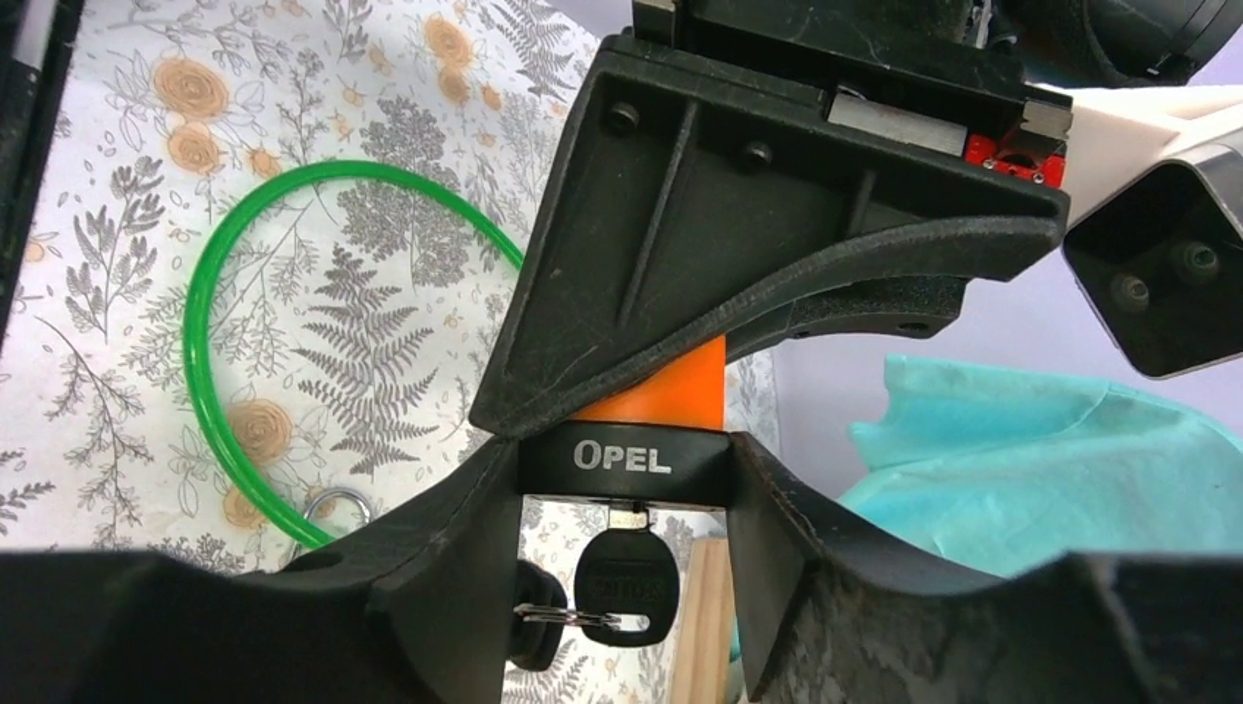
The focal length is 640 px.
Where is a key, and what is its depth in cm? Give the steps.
Pixel: (628, 580)
Endpoints: (609, 528), (643, 646)
Size in pixels = √((643 - 609)² + (646 - 528)²) = 123 px
Physical size ≈ 2.6 cm
Distance = focal length · physical size / size in pixels = 640 · 2.6 / 123 = 13.5 cm
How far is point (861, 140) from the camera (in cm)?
12.4
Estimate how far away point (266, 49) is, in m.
0.427
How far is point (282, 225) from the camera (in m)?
0.410
